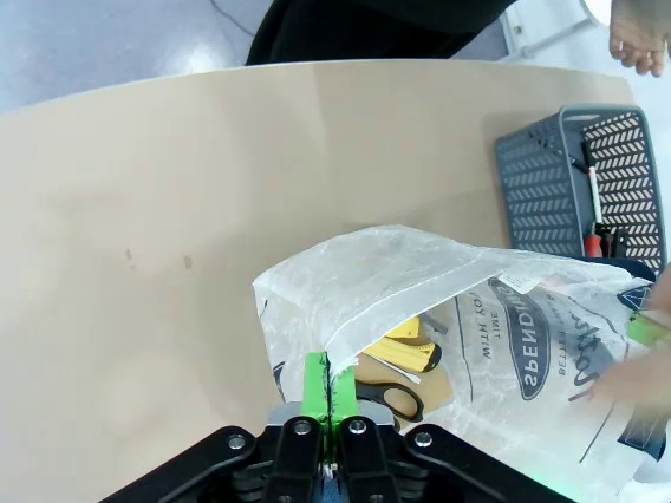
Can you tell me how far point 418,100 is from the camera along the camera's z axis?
1.622 ft

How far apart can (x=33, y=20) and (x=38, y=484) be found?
1427 millimetres

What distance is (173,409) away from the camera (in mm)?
389

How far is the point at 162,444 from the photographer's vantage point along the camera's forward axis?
381mm

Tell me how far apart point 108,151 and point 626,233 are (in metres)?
0.64

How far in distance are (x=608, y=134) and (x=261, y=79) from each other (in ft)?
1.49

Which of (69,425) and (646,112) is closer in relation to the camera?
(69,425)

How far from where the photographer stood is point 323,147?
45.2 centimetres

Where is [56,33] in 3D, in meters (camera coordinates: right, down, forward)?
(-0.912, -0.720, 1.064)

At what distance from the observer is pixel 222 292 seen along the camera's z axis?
1.355 feet

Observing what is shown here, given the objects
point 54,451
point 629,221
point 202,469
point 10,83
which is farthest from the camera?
point 10,83

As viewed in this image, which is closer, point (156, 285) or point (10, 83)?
point (156, 285)

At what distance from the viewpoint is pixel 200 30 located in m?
1.24

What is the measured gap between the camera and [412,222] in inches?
19.40

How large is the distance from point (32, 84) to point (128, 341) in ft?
3.87

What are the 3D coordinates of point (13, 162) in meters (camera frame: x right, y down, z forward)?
(-0.315, -0.089, 0.330)

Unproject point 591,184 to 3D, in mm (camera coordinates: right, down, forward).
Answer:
(362, -96, 528)

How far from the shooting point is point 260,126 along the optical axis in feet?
1.40

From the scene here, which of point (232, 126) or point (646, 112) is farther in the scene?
point (646, 112)

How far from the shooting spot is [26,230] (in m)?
0.34

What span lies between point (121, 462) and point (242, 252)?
0.838 feet

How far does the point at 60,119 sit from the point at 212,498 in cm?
39.9

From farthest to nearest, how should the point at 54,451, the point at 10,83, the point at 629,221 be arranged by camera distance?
the point at 10,83
the point at 629,221
the point at 54,451
